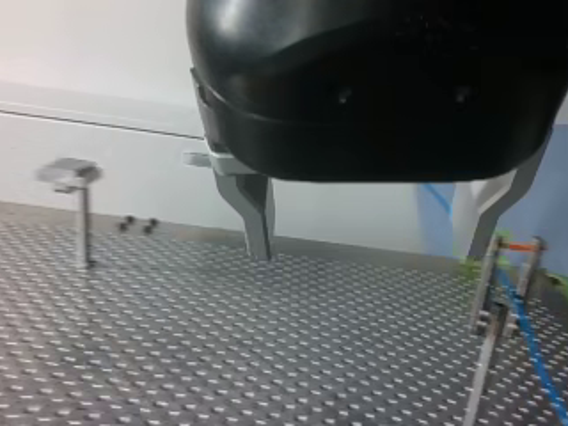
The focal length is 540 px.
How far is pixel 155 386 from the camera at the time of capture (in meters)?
0.405

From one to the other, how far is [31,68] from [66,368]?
3.858 ft

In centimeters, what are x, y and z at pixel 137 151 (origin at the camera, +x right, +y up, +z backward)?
(-30.8, 12.9, -117.5)

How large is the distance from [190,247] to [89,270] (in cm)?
12.4

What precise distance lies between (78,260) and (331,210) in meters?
0.639

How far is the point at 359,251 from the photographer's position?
2.352ft

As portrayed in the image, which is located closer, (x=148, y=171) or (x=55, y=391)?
(x=55, y=391)

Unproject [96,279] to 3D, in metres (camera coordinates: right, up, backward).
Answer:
(-0.187, -0.067, -0.557)

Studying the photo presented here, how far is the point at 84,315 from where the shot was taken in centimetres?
49.0

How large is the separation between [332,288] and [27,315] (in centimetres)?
29.7

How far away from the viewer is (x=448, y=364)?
47.2 cm

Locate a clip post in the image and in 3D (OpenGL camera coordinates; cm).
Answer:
(485, 290), at (11.8, -4.5, -30.9)

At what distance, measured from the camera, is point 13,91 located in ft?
4.261

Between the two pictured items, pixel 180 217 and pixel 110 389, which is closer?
pixel 110 389

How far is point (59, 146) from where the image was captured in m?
1.187

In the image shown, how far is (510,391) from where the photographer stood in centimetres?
44.2

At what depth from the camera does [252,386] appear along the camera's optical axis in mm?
416

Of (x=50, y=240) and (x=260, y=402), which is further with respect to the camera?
(x=50, y=240)
